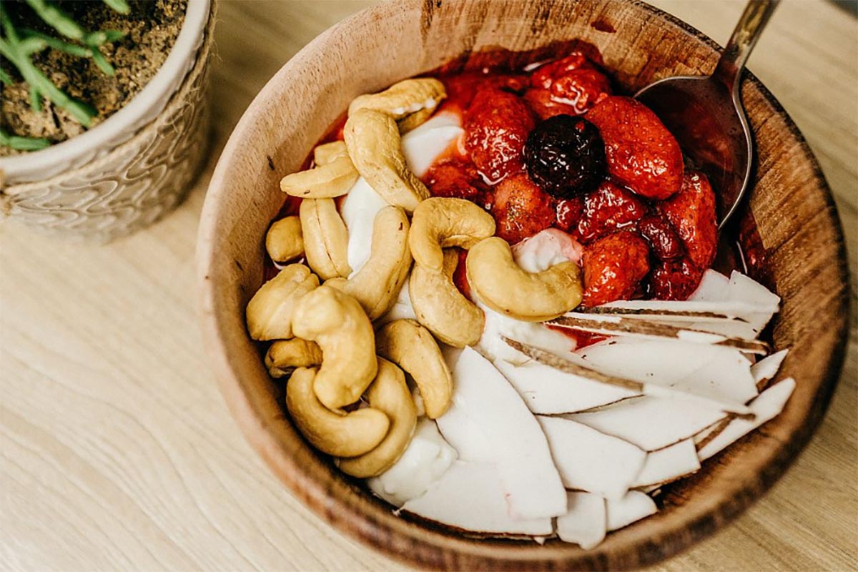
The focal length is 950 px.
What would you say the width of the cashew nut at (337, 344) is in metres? 0.016
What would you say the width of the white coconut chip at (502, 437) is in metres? 0.018
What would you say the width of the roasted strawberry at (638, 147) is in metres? 0.017
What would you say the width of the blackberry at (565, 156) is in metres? 0.019
